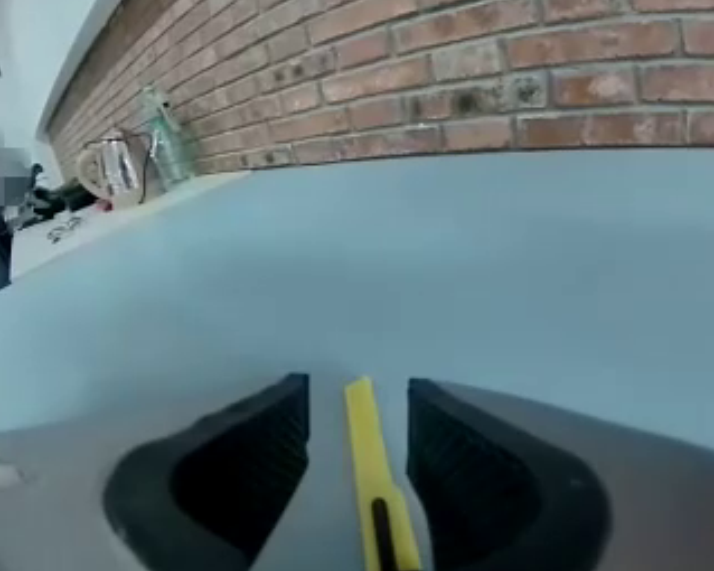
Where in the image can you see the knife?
(377, 493)

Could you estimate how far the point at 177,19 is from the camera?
67.3 cm

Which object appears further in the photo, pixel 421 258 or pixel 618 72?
pixel 618 72

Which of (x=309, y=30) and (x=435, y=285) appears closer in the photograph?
(x=435, y=285)

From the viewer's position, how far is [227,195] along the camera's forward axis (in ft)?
2.07

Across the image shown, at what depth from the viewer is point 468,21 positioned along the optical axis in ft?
1.23

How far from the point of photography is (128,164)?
2.391 feet

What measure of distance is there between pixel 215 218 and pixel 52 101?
2296 millimetres

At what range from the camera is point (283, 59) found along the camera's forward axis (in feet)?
1.90

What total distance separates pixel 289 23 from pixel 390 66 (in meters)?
0.24

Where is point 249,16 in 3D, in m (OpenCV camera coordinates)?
(-0.234, -0.563, 0.558)

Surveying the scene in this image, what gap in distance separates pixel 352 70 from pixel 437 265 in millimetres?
455

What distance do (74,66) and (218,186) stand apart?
1.38m

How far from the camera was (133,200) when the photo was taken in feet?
2.45

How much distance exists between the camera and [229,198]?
0.60 metres

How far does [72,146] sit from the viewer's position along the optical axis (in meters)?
1.87

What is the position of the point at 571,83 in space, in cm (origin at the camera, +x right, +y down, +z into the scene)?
(29.1, -25.4, 35.3)

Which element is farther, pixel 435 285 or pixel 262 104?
pixel 262 104
